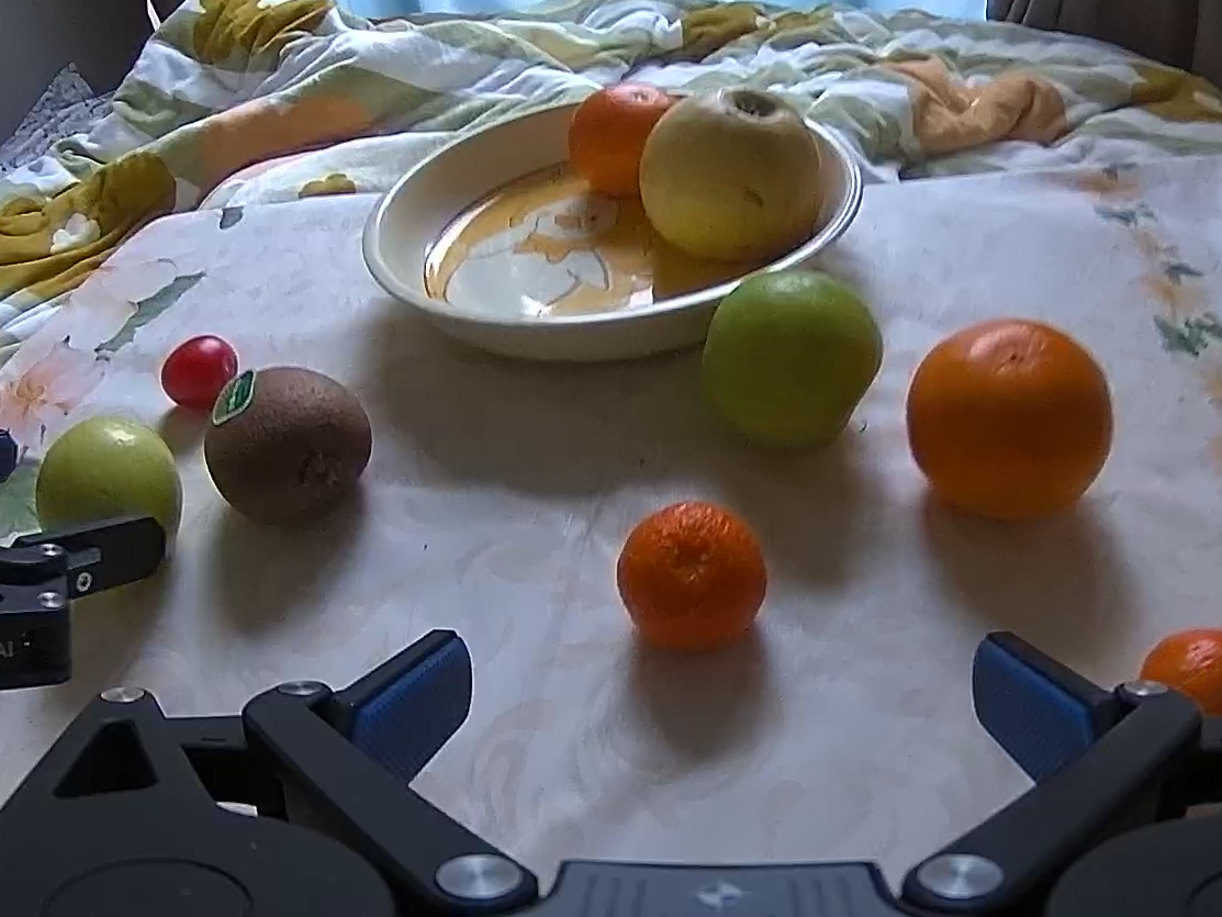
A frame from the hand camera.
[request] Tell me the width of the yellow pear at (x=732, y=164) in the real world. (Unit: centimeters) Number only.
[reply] 6.8
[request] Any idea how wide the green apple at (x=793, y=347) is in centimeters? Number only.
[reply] 4.8
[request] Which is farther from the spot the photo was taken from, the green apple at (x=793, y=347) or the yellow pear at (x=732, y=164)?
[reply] yellow pear
